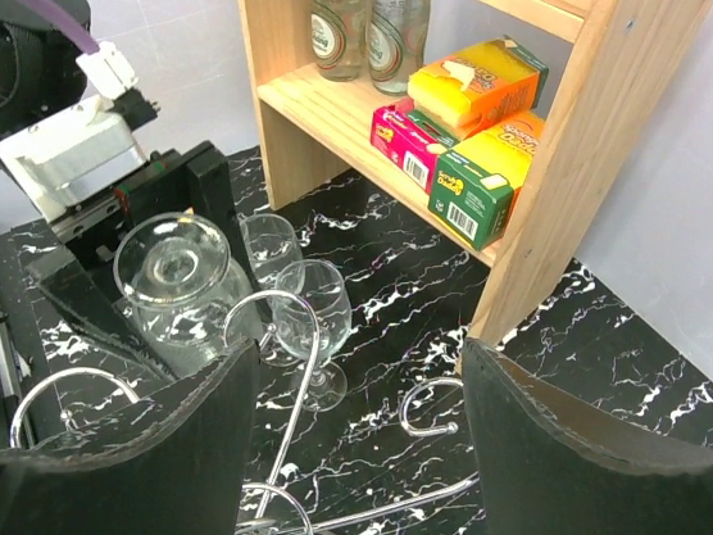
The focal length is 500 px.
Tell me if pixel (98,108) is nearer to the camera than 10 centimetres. No
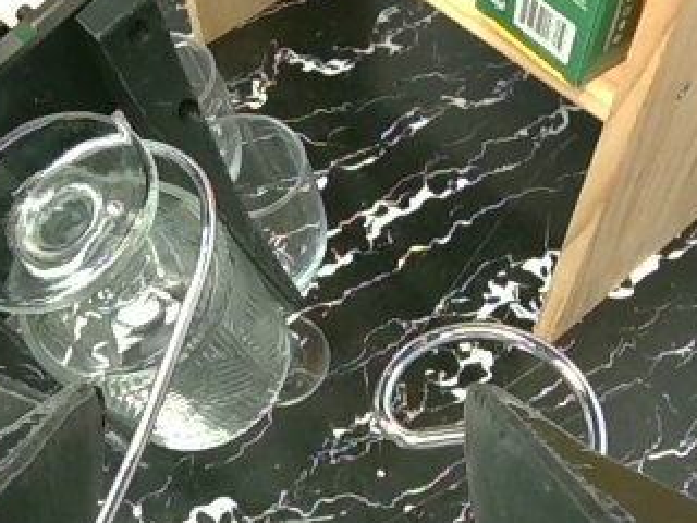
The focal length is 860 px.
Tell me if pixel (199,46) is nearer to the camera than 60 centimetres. Yes
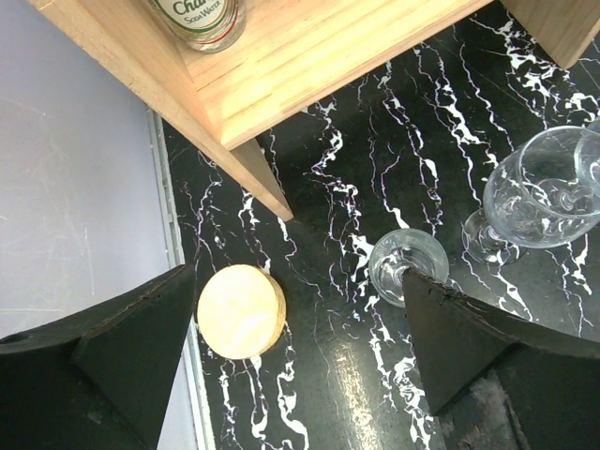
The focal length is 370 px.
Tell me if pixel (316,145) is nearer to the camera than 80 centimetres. Yes
